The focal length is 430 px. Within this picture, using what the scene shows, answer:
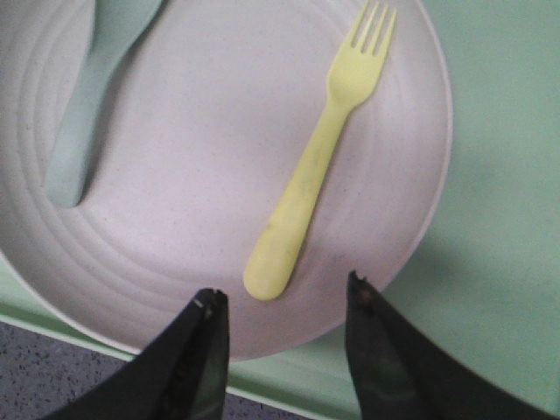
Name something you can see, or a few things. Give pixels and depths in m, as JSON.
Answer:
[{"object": "fork", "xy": [311, 171], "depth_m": 0.218}, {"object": "plate", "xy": [174, 262], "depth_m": 0.217}]

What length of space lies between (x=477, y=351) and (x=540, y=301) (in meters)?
0.044

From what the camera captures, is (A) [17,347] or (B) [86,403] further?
(A) [17,347]

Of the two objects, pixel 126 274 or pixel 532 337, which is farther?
pixel 532 337

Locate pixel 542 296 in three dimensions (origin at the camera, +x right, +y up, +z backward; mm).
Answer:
(142, -52, -234)

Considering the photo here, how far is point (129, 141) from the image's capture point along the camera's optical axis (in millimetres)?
219

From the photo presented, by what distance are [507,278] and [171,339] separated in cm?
20.7

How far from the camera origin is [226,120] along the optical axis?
22.5 cm

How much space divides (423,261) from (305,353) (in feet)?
0.258

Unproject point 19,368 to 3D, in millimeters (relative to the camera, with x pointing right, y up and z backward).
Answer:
(-127, -83, -214)

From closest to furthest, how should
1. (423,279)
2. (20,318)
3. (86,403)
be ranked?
(86,403)
(20,318)
(423,279)

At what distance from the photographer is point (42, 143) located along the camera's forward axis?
211 millimetres

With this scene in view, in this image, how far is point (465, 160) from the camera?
0.777ft

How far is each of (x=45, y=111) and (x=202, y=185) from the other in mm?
84

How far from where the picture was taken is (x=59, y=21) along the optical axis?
21.6 centimetres

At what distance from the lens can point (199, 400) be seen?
8.5 cm

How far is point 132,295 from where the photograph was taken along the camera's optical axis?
0.206 metres

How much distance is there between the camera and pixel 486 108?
0.787 ft
